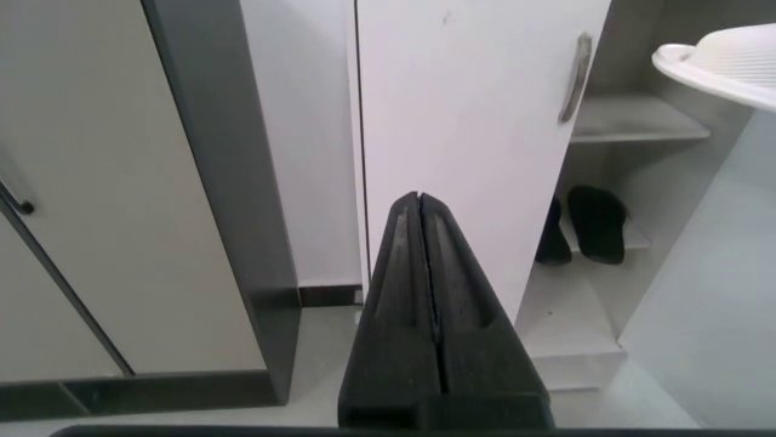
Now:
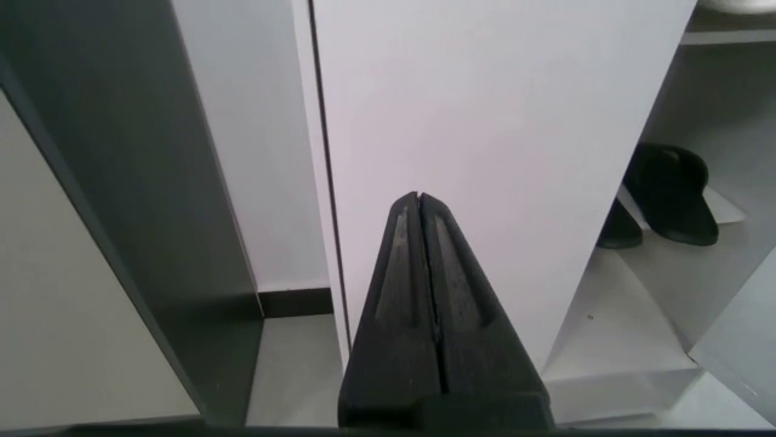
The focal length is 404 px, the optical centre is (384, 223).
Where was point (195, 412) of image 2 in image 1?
[264, 367]
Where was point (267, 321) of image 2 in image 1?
[304, 310]
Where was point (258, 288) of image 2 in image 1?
[299, 283]
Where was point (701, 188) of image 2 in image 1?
[622, 222]
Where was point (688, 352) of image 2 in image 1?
[617, 340]
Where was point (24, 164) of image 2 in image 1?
[202, 213]
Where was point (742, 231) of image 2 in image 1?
[648, 254]
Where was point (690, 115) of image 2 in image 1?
[621, 168]
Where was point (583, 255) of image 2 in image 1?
[526, 269]
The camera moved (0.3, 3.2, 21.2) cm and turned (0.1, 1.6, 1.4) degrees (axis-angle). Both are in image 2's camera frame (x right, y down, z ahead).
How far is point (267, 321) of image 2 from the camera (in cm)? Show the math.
In image 1: (304, 310)
Lens distortion: small
Corrected for the turn = (304, 310) rotated by (-0.1, -1.6, -1.4) degrees = (294, 313)
Shift in x = 294 - 267 = 27 px
Pixels from centre = 294 - 384 = -90 px
Depth = (focal length * move right - pixels from centre * move ahead) / shift = (404 * 0.3 - (-90) * 21.2) / 27 = (121.2 - (-1908)) / 27 = 2029.2 / 27 = 75.2 cm
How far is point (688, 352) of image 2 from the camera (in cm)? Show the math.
In image 1: (617, 340)
Lens distortion: small
Corrected for the turn = (617, 340) rotated by (-0.1, -1.6, -1.4) degrees = (605, 333)
Shift in x = 605 - 688 = -83 px
Pixels from centre = 605 - 384 = 221 px
Depth = (focal length * move right - pixels from centre * move ahead) / shift = (404 * 0.3 - 221 * 21.2) / (-83) = (121.2 - 4685.2) / (-83) = -4564 / (-83) = 55.0 cm
